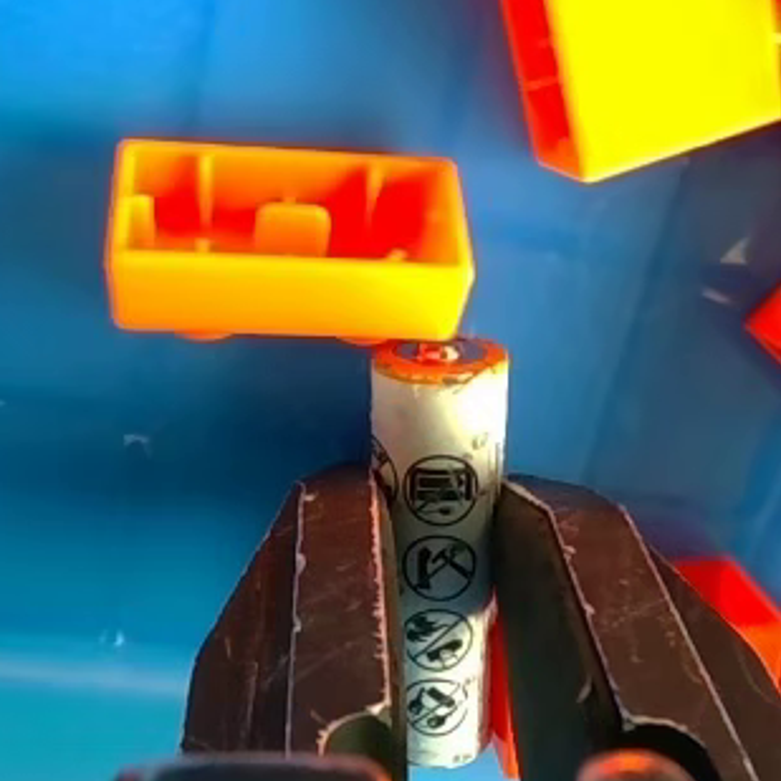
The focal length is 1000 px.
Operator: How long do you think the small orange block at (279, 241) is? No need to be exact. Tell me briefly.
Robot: Approximately 31 mm.
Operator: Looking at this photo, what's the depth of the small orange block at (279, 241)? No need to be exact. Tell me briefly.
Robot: 88 mm or so.
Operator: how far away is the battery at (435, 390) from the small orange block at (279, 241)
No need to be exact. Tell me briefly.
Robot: Best guess: 23 mm.
